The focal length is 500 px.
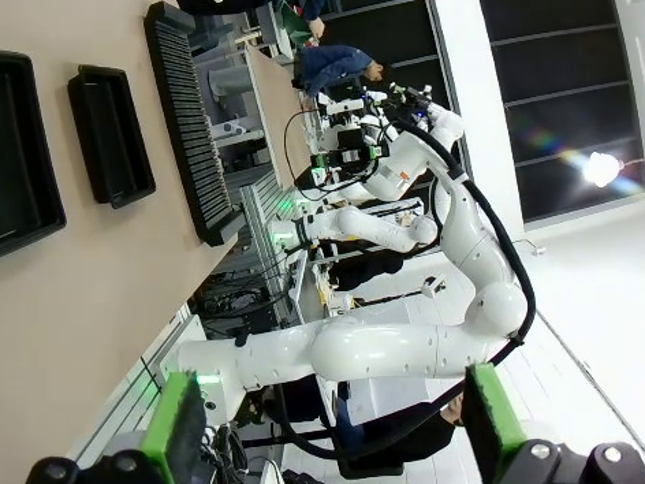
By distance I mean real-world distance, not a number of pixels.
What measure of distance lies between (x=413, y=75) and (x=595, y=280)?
108.02 inches

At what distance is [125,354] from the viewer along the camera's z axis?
1.914ft

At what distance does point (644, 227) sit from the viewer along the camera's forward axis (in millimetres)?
4286

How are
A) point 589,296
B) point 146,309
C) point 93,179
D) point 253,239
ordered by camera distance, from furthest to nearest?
point 589,296, point 253,239, point 146,309, point 93,179

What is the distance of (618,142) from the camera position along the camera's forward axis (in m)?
4.760

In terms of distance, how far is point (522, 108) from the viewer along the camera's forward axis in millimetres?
4780

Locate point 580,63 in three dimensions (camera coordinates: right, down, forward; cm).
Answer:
(277.0, -190.1, 456.9)

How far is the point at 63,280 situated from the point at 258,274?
1588mm

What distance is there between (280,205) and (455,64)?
3369 millimetres

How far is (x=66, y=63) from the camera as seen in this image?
21.74 inches

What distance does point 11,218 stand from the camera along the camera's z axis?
1.372 feet

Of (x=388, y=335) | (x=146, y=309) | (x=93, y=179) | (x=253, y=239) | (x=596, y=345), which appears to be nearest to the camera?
(x=93, y=179)

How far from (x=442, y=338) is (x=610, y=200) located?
16.746 feet

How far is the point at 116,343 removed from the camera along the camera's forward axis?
0.572m

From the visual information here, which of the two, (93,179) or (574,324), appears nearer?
(93,179)

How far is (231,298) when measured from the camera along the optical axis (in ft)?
7.552

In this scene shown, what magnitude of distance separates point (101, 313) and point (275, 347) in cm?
48.3

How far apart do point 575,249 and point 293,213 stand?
11.505 ft

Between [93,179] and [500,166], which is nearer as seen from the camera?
[93,179]

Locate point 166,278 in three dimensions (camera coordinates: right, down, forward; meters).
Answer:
(-0.246, 0.058, 0.752)

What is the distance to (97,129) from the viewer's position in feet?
2.037

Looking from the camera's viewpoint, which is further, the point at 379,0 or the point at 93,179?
the point at 379,0

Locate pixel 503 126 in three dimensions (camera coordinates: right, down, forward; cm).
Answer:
(188.9, -119.7, 482.1)
